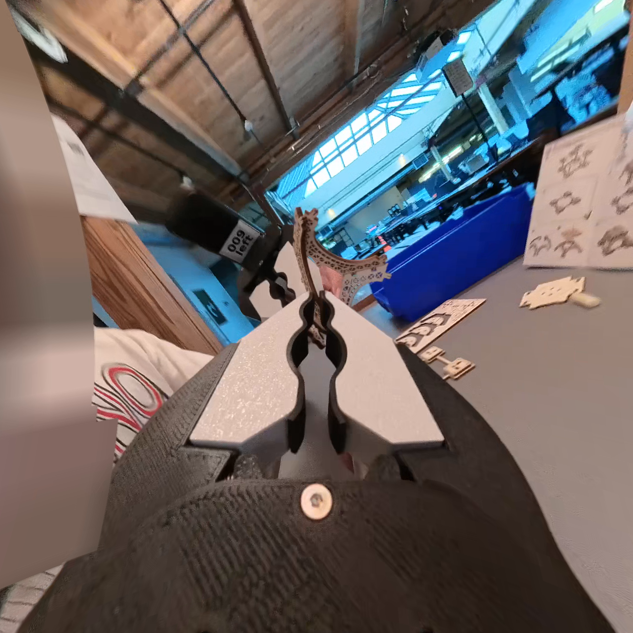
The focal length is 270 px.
Checking: how far is the spot at pixel column 177, row 77 from the spot at pixel column 398, row 533 (centimetres)?
Answer: 412 cm
Checking: how far is the spot at pixel column 222, row 147 from the spot at pixel column 275, row 115 (centimetres)?
Answer: 104 cm
Checking: how far is the spot at pixel column 523, row 24 from the spot at pixel column 601, row 36 (centimetres)?
Answer: 135 cm
Which sits closer to the camera, the spot at pixel column 398, row 533 or the spot at pixel column 144, row 358, in this frame?
Answer: the spot at pixel column 398, row 533
What's the range from the camera to the spot at pixel column 275, row 115 (centimetres)?
Answer: 441 cm
So how much further back is the spot at pixel column 523, row 24 than the spot at pixel column 601, row 36, then (centimetres)?
Answer: 75 cm
How far away does the spot at pixel column 177, row 77 sit from the point where this was shot (centimetres)?
Answer: 286 cm
At what distance from the camera does the spot at pixel column 222, row 147 appear (centimetres)?
Answer: 430 cm
